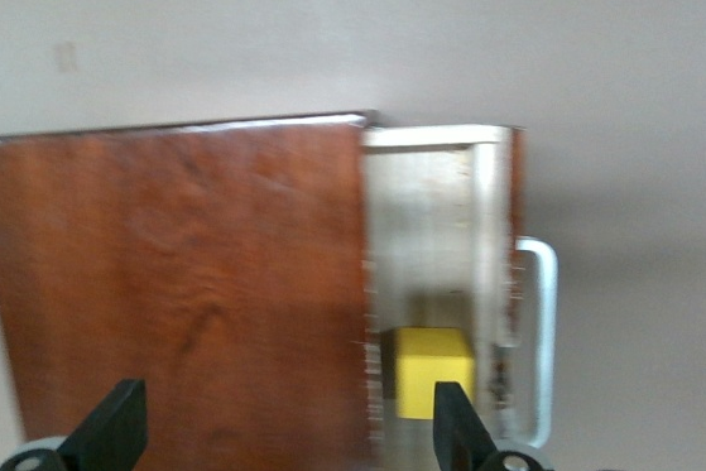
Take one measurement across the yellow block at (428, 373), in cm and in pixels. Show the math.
Actual size ≈ 5.4 cm
Edges: (395, 373), (474, 373)
Size in pixels = 474 - 395 = 79 px
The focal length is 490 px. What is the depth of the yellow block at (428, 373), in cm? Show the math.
Distance from the camera = focal length × actual size / size in pixels = 490 × 5.4 / 79 = 33.5 cm
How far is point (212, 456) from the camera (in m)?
0.334
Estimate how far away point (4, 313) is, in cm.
33.3
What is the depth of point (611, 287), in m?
0.479
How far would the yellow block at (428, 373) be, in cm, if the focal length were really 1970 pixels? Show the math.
Distance from the camera = focal length × actual size / size in pixels = 1970 × 5.4 / 79 = 134.7 cm
